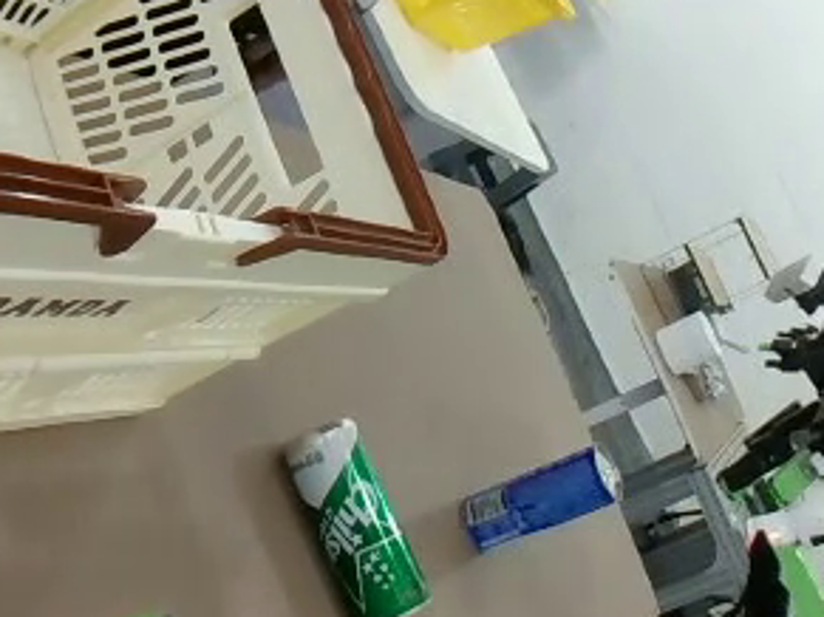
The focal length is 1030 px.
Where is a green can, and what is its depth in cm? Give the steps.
Pixel: (369, 556)
Edge pixels: (321, 541), (390, 509)
Size in the image = √((390 − 321)² + (541 − 509)²) = 76 px
Real size ≈ 4.9 cm
Depth = focal length × real size ÷ size in the image = 1030 × 4.9 ÷ 76 = 66.4 cm
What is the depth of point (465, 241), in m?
1.186
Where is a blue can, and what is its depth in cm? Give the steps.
Pixel: (576, 485)
Edge pixels: (469, 528), (614, 470)
Size in the image = √((614 − 469)² + (528 − 470)²) = 156 px
Real size ≈ 13.1 cm
Depth = focal length × real size ÷ size in the image = 1030 × 13.1 ÷ 156 = 86.5 cm
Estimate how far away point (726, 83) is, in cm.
444.8
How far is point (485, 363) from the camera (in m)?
1.066
